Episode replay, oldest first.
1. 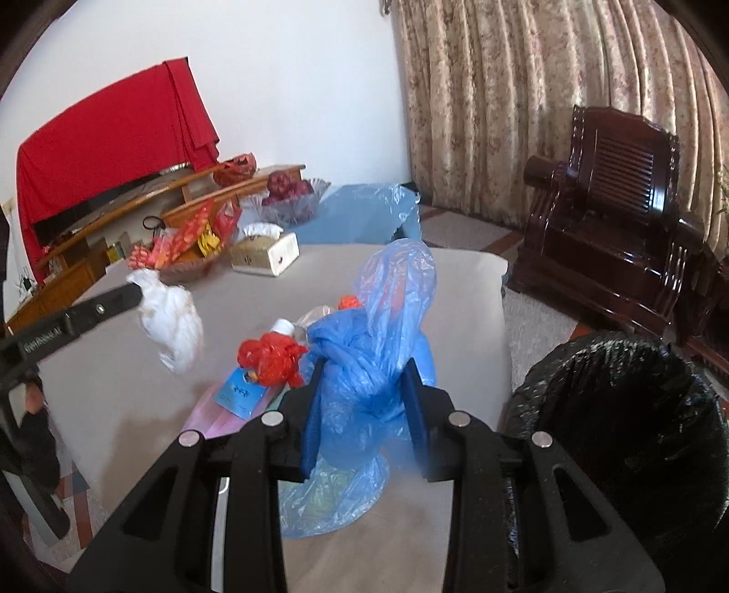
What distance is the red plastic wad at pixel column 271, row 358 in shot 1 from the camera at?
Roughly 24.7 centimetres.
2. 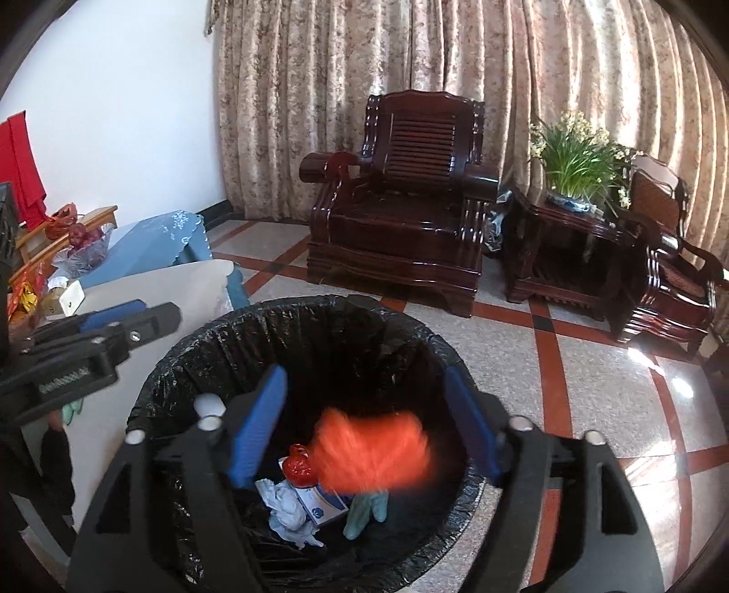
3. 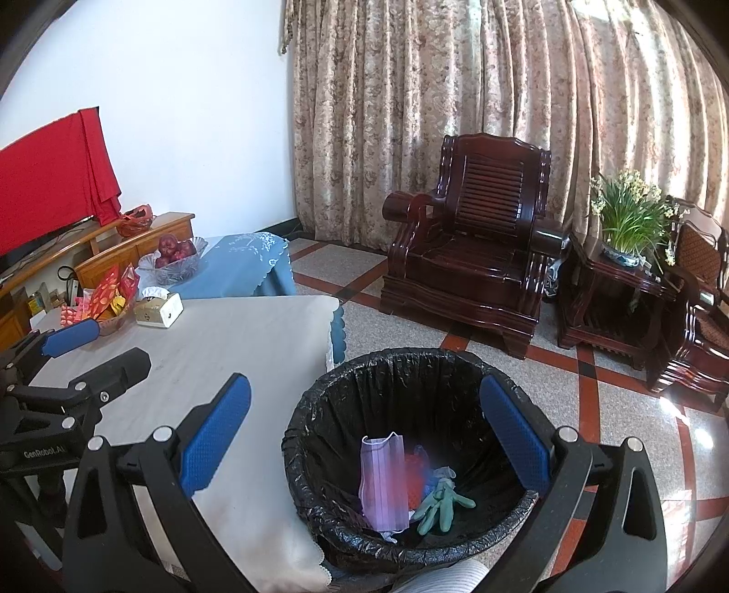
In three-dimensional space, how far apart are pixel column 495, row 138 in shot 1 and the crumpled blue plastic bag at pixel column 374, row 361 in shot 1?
My estimate is 207.9 centimetres.
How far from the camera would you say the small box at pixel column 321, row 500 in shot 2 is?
Maybe 32.1 centimetres.
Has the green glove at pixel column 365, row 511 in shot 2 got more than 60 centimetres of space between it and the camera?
no
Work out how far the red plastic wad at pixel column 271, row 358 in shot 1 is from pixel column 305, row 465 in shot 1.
~19.8 centimetres
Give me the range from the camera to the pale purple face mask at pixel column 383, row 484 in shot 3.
Roughly 39.2 centimetres.
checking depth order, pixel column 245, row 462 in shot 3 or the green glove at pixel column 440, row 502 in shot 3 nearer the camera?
Pretty sure it's pixel column 245, row 462 in shot 3.
